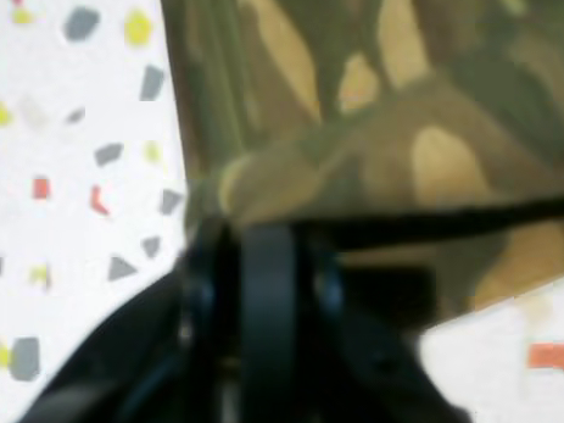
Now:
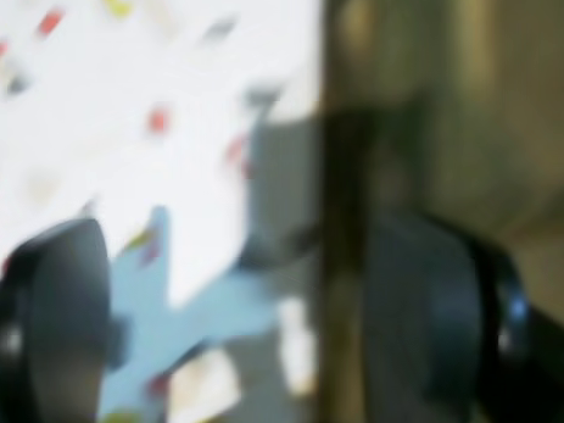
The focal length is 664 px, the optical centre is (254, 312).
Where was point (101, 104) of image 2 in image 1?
out of view
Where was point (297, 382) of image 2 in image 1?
hidden
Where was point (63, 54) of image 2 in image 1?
out of view
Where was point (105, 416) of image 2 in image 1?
hidden
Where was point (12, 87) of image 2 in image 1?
out of view
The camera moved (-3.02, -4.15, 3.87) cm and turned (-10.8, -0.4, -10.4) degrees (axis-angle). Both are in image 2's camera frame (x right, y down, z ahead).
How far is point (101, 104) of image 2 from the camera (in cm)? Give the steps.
Same point in image 1: out of view, so can't triangulate
Depth by eye ≈ 15.5 cm
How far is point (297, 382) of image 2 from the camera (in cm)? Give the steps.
Same point in image 1: hidden, so can't triangulate
Depth by eye ≈ 13.8 cm
